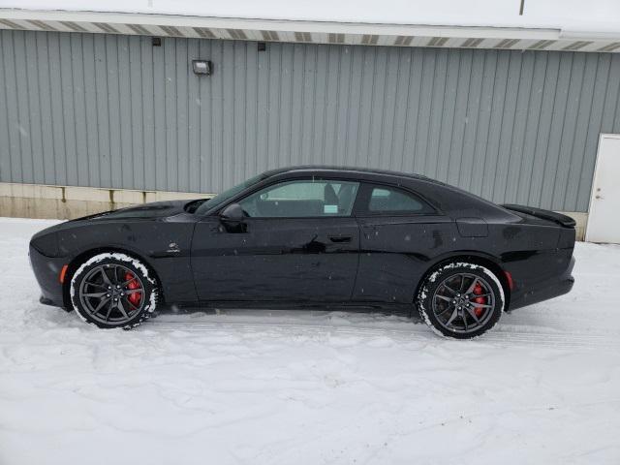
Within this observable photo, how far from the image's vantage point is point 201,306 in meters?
4.39

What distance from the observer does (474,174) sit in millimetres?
8617

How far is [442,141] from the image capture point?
853 centimetres

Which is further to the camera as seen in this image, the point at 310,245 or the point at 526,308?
the point at 526,308

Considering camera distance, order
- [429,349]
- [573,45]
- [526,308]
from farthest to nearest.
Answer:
[573,45], [526,308], [429,349]

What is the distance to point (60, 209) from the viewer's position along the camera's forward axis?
352 inches

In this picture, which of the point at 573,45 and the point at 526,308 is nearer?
the point at 526,308

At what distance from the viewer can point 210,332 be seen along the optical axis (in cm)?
425

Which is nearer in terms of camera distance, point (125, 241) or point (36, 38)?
point (125, 241)

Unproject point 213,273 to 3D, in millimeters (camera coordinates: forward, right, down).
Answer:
(4254, -845, 361)

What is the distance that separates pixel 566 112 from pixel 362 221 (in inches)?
234

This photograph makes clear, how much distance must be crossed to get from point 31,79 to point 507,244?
8.42 m

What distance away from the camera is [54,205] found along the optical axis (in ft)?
29.3

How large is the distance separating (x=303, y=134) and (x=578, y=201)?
502cm

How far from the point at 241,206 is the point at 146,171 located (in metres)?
5.17

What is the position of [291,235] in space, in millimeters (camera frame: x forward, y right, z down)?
(4230, -165, 30)

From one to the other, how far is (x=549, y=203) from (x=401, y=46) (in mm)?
3822

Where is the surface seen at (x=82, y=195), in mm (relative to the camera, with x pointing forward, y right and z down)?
(8883, -4158, -683)

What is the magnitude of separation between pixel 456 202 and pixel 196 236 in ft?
7.71

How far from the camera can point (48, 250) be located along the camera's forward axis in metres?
4.21

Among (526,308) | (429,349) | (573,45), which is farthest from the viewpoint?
(573,45)

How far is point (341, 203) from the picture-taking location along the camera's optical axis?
4.36m

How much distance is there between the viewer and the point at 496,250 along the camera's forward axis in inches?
168
